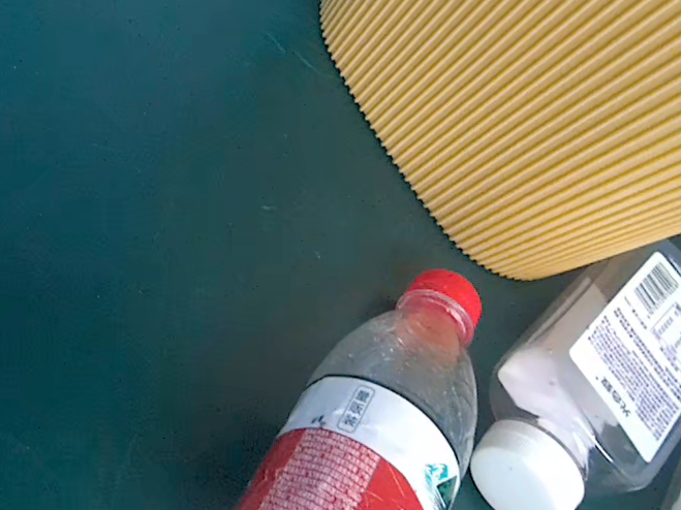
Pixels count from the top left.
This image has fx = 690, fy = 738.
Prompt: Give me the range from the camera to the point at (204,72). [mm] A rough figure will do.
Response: Roughly 327 millimetres.

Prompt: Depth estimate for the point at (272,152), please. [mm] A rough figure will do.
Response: Roughly 335 millimetres.

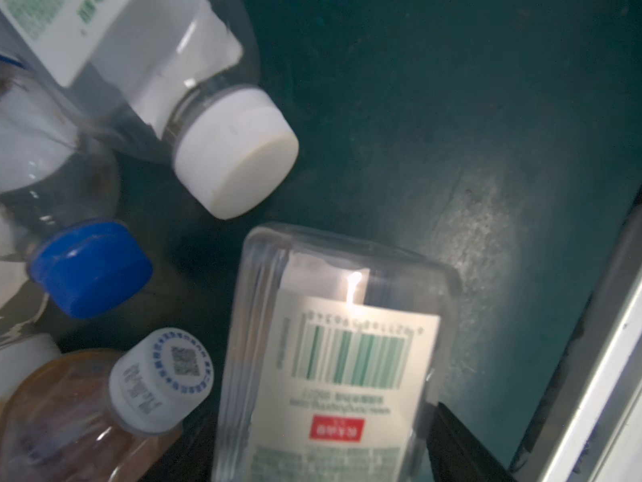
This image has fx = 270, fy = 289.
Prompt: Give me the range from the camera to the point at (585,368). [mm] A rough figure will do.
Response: Roughly 114 millimetres.

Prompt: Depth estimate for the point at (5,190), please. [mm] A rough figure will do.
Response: Roughly 79 millimetres.

